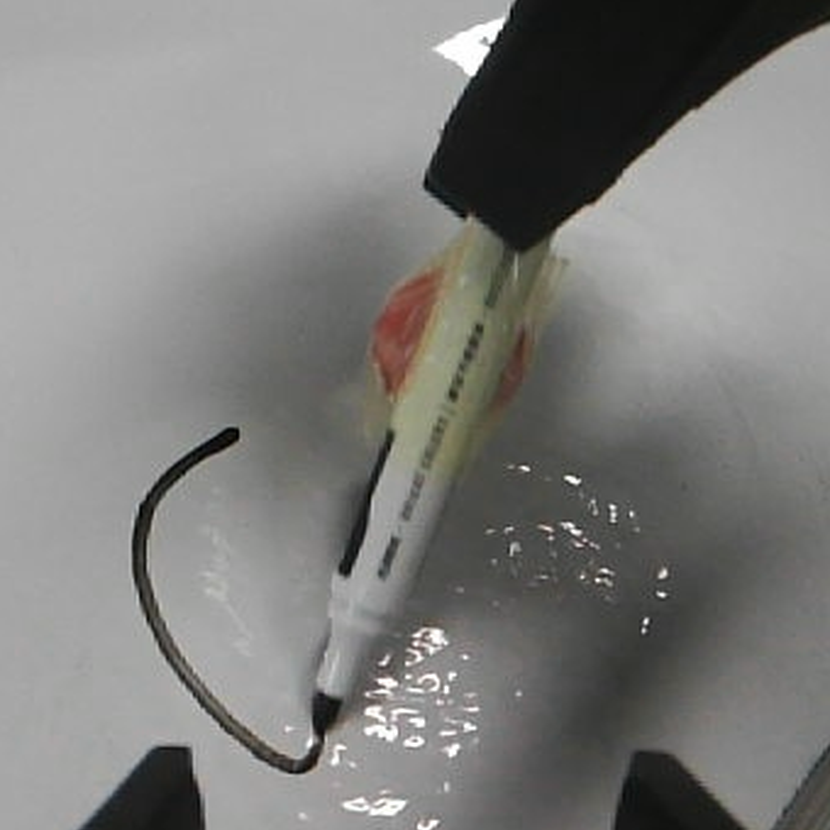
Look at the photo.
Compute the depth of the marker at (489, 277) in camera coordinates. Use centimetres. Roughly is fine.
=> Estimated at 22 cm.
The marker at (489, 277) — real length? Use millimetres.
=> Approximately 98 mm.
